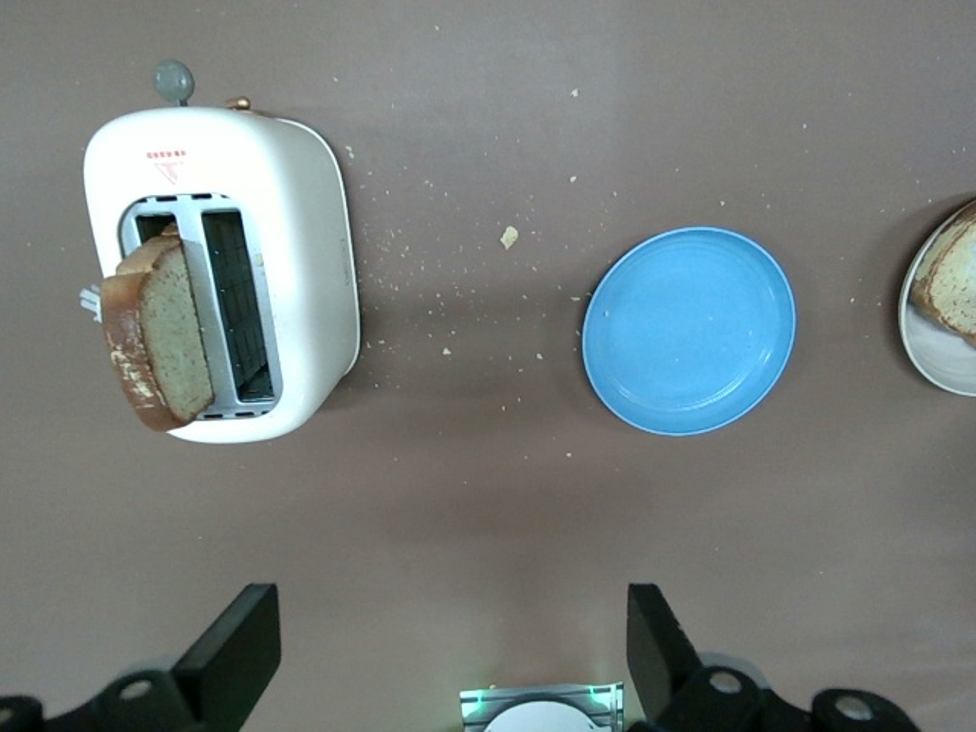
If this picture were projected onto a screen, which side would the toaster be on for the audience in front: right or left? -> left
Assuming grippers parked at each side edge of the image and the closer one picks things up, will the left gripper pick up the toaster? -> yes
